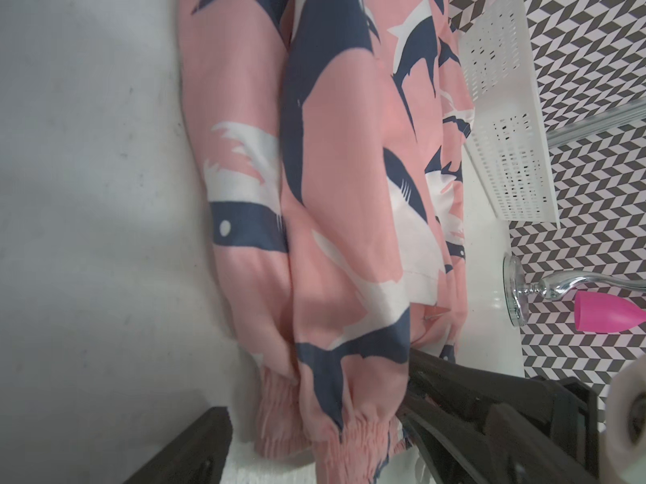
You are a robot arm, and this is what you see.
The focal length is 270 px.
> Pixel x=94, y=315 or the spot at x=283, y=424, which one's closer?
Looks like pixel x=94, y=315.
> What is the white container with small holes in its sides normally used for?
Holding or storing items
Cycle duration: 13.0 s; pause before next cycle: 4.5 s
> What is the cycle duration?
13.0 s
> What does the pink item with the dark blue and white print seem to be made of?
Fabric
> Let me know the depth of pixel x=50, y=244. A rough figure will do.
It's roughly 8 centimeters from the lens.
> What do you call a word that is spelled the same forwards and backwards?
A word spelled the same forwards and backwards is called a palindrome.
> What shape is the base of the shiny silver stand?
The base of the silver stand is round, like a disc.
